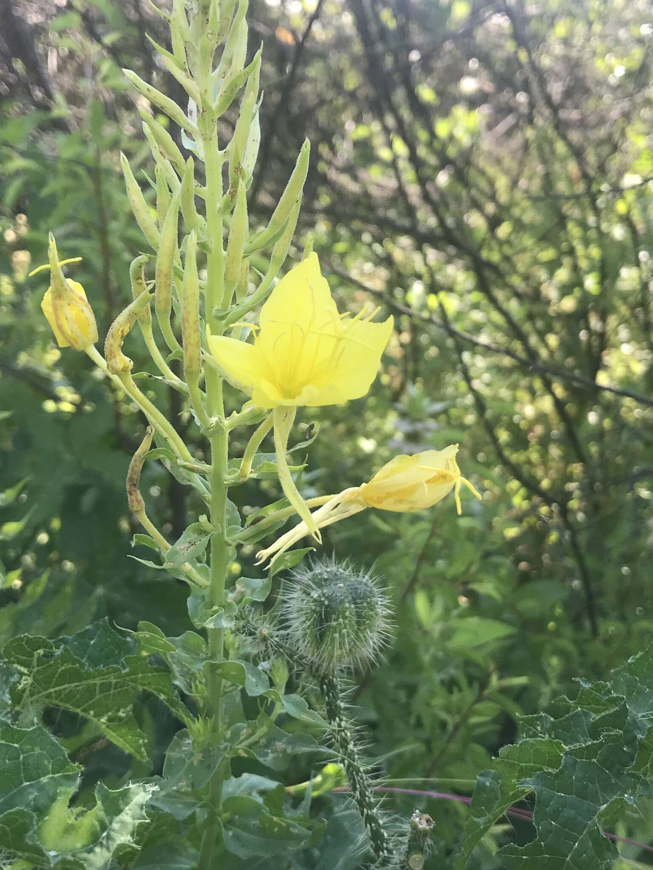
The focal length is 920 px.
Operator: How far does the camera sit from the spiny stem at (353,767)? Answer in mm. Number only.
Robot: 234
